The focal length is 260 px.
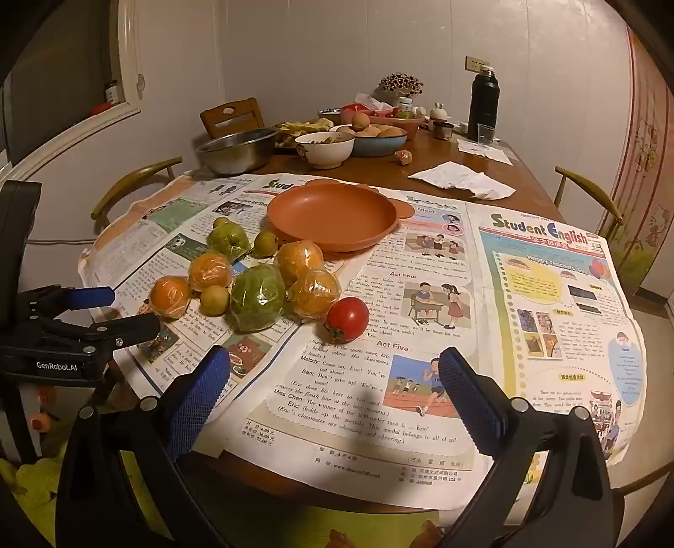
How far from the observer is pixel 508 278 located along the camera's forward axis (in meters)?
0.23

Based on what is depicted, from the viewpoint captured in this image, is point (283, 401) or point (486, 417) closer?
point (486, 417)

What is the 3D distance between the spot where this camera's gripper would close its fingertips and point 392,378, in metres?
0.06

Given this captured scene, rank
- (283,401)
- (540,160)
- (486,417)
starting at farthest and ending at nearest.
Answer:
1. (540,160)
2. (283,401)
3. (486,417)

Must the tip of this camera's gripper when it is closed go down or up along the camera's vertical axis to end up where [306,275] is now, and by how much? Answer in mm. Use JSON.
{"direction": "up", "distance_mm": 39}

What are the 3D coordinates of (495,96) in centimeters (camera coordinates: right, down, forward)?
(54.2, -61.0, 58.0)

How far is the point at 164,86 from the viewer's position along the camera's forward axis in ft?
2.51

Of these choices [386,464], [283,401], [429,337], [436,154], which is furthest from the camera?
[436,154]

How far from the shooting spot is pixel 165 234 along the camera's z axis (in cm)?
32.6

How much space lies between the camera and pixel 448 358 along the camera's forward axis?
99 millimetres

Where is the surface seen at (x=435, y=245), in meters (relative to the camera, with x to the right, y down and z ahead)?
(0.112, -0.035, 0.269)

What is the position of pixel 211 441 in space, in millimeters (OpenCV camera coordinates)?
(-78, 104, 127)

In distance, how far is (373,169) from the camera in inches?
18.01

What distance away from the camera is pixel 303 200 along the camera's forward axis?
0.33 m

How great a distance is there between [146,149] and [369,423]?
51.91 inches

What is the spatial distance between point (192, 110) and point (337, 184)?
1256 millimetres

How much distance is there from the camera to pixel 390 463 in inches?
4.70

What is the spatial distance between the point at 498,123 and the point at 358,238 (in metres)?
1.22

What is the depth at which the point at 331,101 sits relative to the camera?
1.10m

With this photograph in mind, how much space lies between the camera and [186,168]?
1.12 meters

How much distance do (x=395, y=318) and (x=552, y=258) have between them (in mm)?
249

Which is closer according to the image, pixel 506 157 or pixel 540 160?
pixel 506 157

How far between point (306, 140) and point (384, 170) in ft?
0.57

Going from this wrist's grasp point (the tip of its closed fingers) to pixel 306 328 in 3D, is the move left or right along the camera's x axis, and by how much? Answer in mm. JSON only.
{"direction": "left", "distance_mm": 23}

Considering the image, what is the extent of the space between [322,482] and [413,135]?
0.78 m

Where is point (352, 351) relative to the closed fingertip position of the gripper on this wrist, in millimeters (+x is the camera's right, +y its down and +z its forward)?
(12, 17, 52)

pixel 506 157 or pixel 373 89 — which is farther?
pixel 373 89
